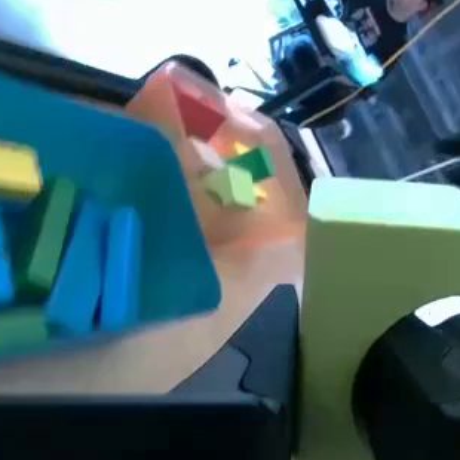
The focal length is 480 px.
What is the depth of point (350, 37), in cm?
188.2
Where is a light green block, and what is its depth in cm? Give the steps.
Location: (229, 183)
Opposite edges: (205, 186), (253, 186)
Apparent size = 253 − 205 = 48 px
Actual size ≈ 3.6 cm
Distance = focal length × actual size / apparent size = 480 × 3.6 / 48 = 36.0 cm
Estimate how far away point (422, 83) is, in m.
3.240
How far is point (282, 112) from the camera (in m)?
2.272
